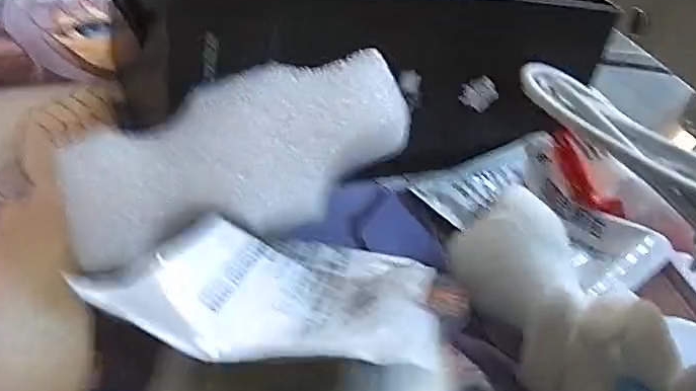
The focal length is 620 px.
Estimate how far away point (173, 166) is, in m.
0.150
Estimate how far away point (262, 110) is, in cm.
15.1
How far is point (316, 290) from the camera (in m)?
0.129
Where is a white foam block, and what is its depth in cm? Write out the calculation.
Pixel: (258, 146)
Endpoints: (66, 217), (405, 104)
Span in pixels = √((405 - 66)² + (217 - 104)²) = 357 px
True span ≈ 9.1 cm
Depth = focal length × true span / span in pixels = 620 × 9.1 / 357 = 15.8 cm
